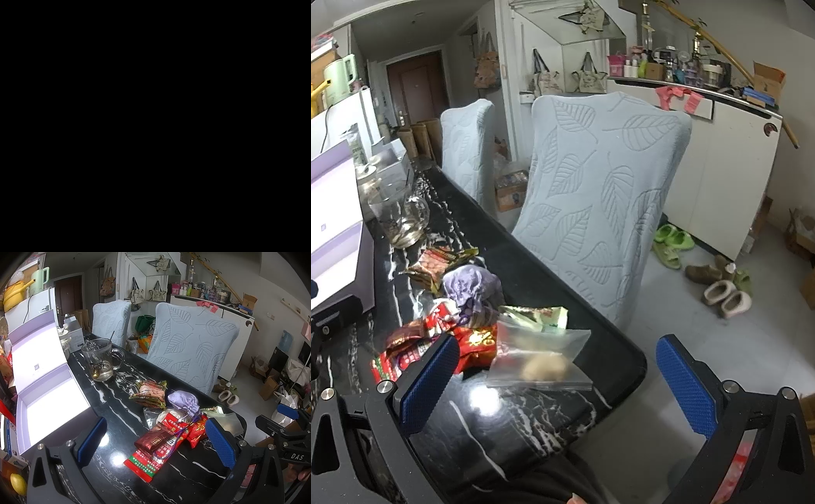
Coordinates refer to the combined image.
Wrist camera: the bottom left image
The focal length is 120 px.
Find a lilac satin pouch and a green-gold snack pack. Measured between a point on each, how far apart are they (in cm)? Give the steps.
Lilac satin pouch: at (182, 403), depth ≈ 22.4 cm
Green-gold snack pack: at (150, 393), depth ≈ 24.1 cm
Difference in the image plane ≈ 6.5 cm
Depth difference = 24.1 − 22.4 = 1.7 cm
Total distance = √(difference in the image plane² + depth difference²) = √(6.5² + 1.7²) = 6.7 cm
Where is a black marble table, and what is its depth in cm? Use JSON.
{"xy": [116, 407], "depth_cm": 27.1}
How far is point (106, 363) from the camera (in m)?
0.30
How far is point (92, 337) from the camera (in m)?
0.62
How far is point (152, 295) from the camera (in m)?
1.94
